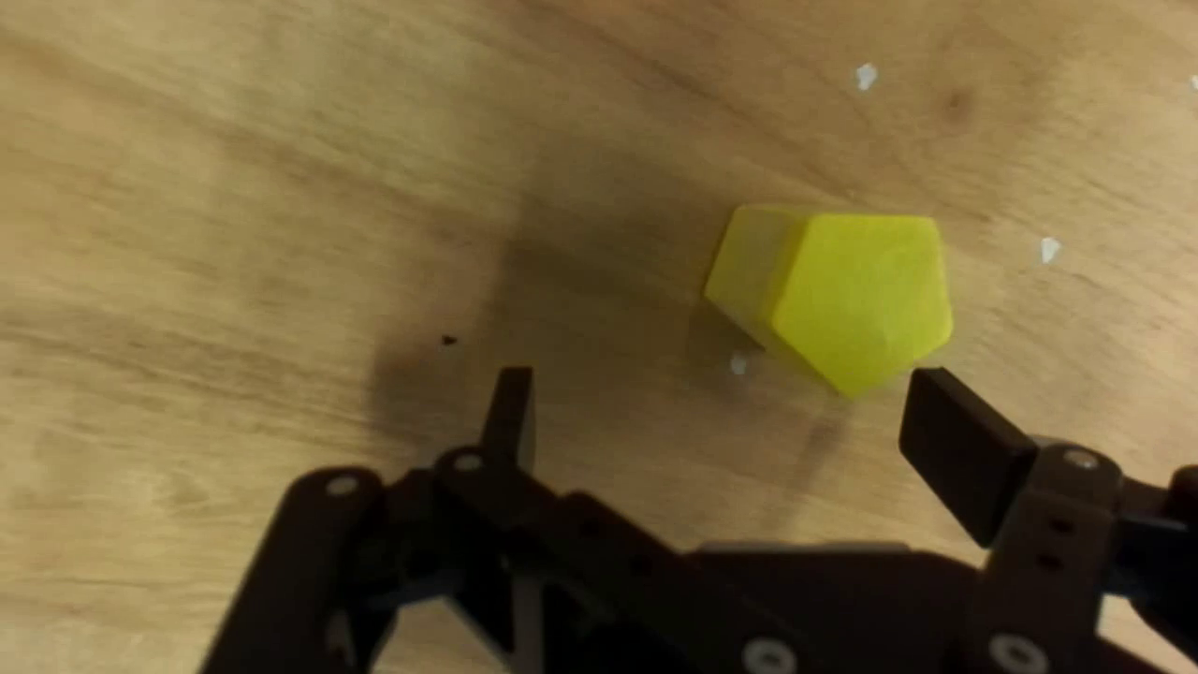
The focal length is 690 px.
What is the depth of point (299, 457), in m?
0.169
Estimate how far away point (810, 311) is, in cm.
13.4
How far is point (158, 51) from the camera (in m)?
0.146
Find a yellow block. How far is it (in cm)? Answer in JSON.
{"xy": [825, 279], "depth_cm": 13.4}
